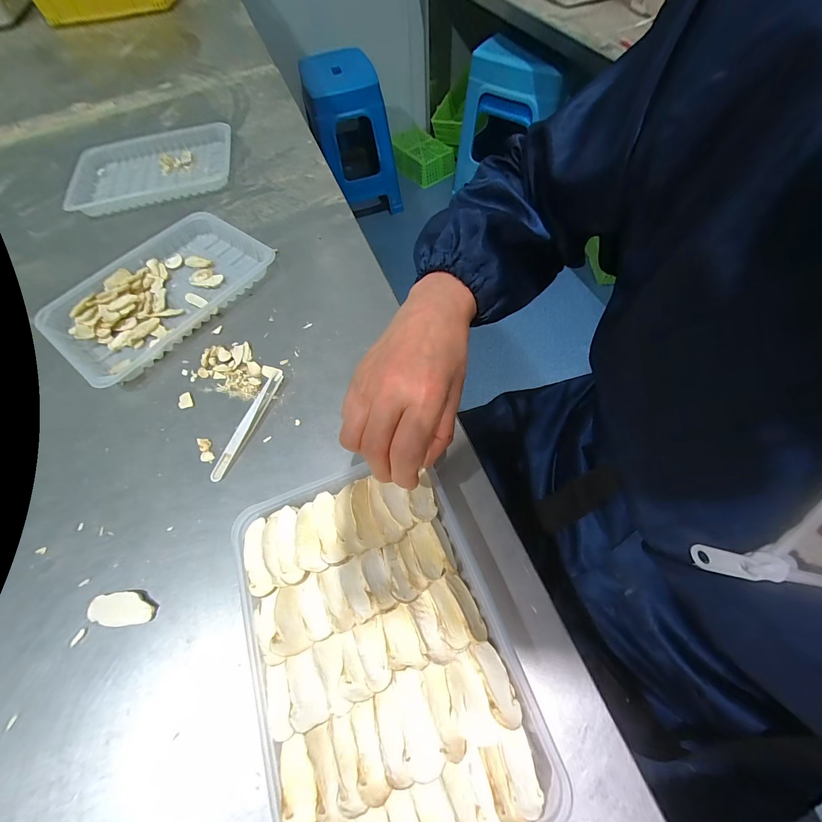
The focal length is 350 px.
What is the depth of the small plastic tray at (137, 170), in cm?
53.6
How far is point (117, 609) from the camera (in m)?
0.268
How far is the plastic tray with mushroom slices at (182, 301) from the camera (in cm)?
41.5
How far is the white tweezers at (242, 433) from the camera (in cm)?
33.2
